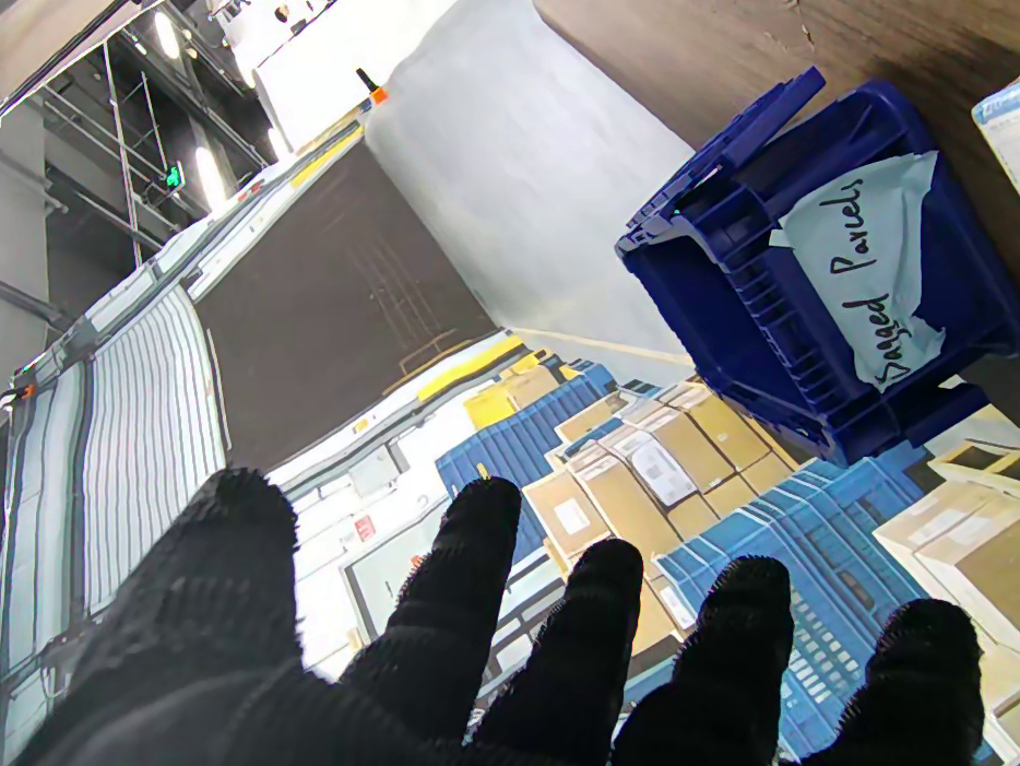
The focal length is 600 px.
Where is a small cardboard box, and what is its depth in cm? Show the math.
Position in the image: (574, 526)
Endpoints: (542, 525), (589, 497)
Span in the image = √((589 − 542)² + (525 − 497)²) = 55 px
Physical span ≈ 5.4 cm
Distance from the camera = focal length × physical span ÷ span in the image = 600 × 5.4 ÷ 55 = 58.9 cm
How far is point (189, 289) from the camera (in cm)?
99.8
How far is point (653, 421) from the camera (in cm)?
62.7
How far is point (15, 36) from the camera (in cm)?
142.6
